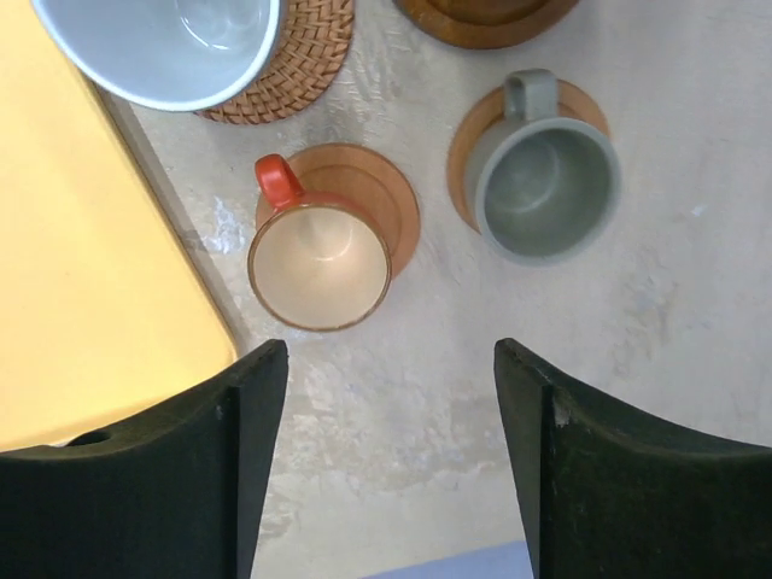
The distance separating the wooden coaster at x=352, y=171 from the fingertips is 13.1 cm.
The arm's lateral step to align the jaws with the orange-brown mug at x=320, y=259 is 3.9 cm left.
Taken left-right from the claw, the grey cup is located 8.1 cm right.
